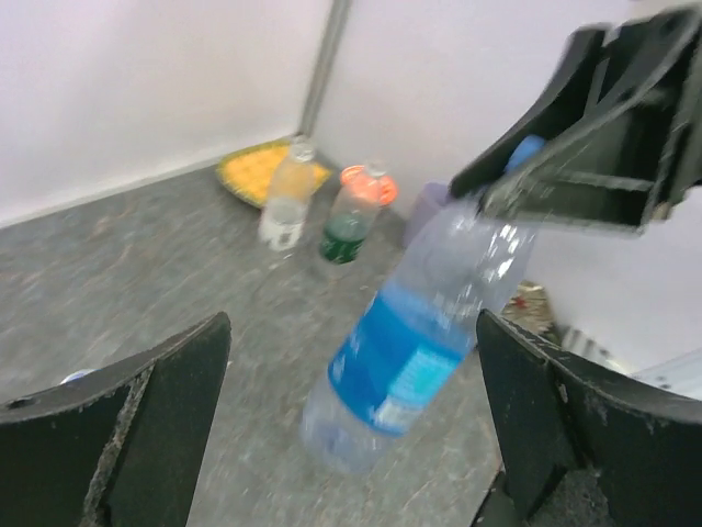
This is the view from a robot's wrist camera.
Operator: point column 645, row 336 vs point column 564, row 361, which is further away
Answer in a sentence.
Robot: Between point column 645, row 336 and point column 564, row 361, the object deeper in the scene is point column 645, row 336.
Operator: point column 466, row 131 vs point column 580, row 89, which is further away
Answer in a sentence.
Robot: Between point column 466, row 131 and point column 580, row 89, the object deeper in the scene is point column 466, row 131.
Operator: point column 217, row 394 vs point column 464, row 148, which is further away
Answer in a sentence.
Robot: Between point column 217, row 394 and point column 464, row 148, the object deeper in the scene is point column 464, row 148.
Operator: How far away from the viewer does point column 676, row 138 sit? Answer in a sentence.
Robot: In this image, the depth of point column 676, row 138 is roughly 0.204 m.
Operator: How far is point column 466, row 131 from point column 676, row 138? Answer in a sentence.
Robot: Point column 466, row 131 and point column 676, row 138 are 0.631 m apart.
